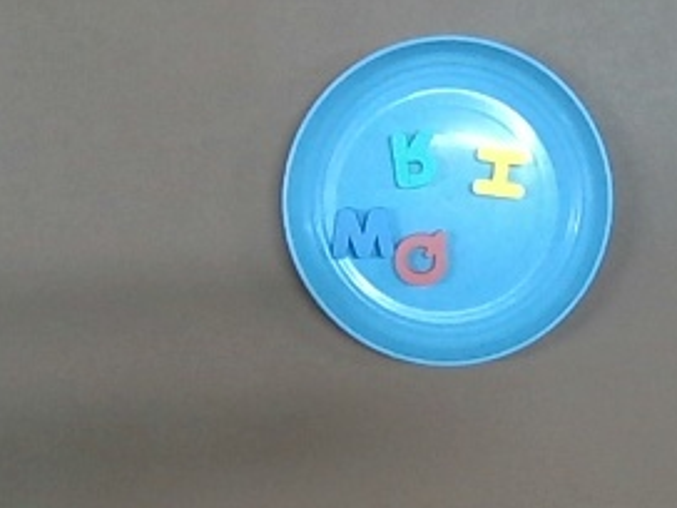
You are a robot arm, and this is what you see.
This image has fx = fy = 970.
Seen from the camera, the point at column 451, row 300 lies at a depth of 599 millimetres.
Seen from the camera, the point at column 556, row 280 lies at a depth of 582 millimetres.
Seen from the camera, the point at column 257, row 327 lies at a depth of 619 millimetres.
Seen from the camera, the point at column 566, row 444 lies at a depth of 604 millimetres.
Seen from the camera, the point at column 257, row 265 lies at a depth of 615 millimetres.
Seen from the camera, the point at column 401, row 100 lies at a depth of 590 millimetres.
